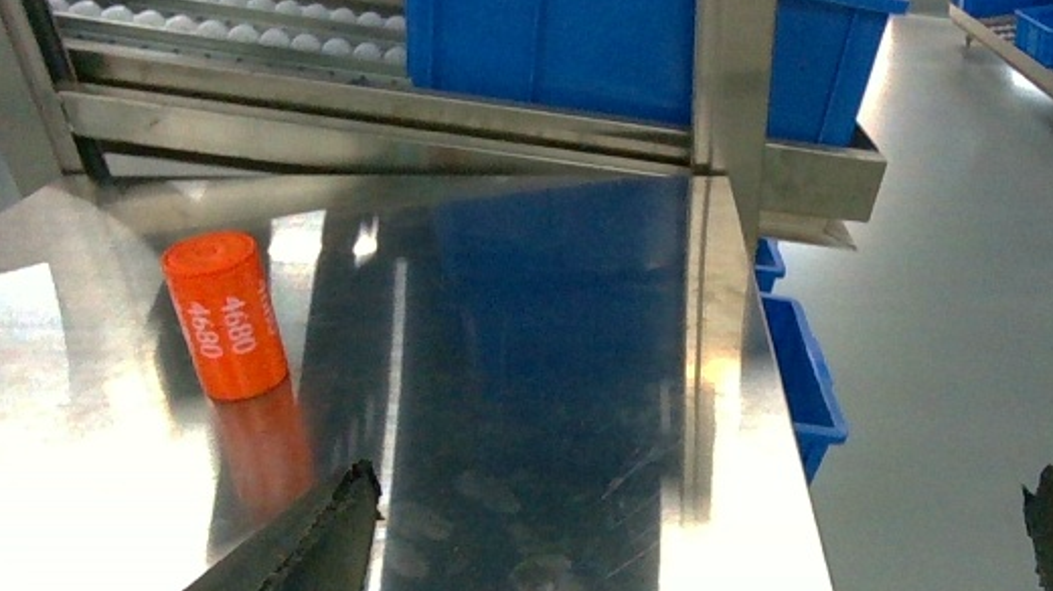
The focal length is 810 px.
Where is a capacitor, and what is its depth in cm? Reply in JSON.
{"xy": [223, 316], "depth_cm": 42.0}
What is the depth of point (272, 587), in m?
0.078
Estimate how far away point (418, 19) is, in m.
0.774
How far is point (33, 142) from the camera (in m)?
0.729
